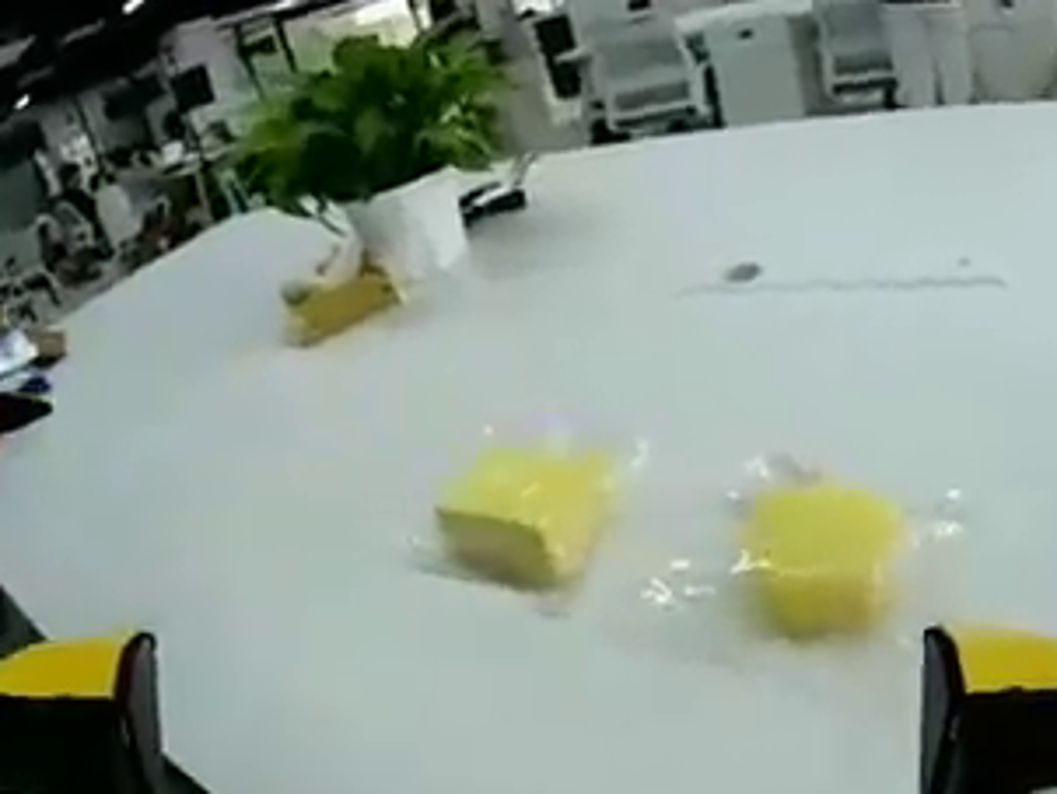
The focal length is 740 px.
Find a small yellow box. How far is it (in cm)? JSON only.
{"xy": [341, 306], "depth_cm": 86.3}
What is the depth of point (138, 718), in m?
0.08
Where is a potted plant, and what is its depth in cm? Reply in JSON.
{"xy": [376, 138], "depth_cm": 83.8}
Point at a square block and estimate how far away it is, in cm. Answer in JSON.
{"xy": [533, 512], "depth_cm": 40.0}
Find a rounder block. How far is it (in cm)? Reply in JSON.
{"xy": [824, 554], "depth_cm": 31.2}
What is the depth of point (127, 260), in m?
5.25
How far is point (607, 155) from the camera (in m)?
1.30
